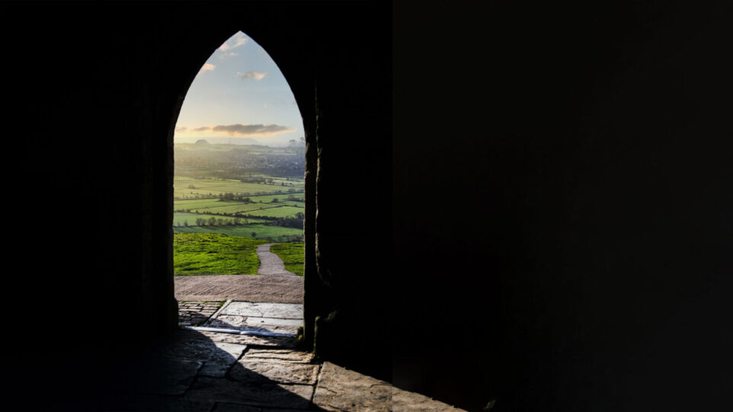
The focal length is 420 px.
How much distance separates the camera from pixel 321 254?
3.68 meters

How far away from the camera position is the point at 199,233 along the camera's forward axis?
567 inches

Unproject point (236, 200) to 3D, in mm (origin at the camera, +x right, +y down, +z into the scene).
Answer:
(-6585, -270, 21047)

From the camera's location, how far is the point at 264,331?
443cm

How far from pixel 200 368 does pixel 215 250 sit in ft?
25.9

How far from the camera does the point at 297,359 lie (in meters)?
3.78

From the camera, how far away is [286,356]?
3842 millimetres

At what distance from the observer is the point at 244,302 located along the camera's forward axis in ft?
18.2

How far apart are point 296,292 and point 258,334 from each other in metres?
1.85

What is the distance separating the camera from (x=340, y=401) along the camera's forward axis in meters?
3.11

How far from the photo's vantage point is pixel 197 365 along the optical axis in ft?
11.8

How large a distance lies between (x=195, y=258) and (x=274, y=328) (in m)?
5.70

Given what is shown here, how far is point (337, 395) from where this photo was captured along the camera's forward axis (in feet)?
10.5

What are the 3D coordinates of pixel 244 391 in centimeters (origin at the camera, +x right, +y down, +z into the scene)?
(-94, 143, 320)

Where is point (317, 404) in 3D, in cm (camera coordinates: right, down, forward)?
(-36, 146, 306)

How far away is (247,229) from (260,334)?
45.0ft

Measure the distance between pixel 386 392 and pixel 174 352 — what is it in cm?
201
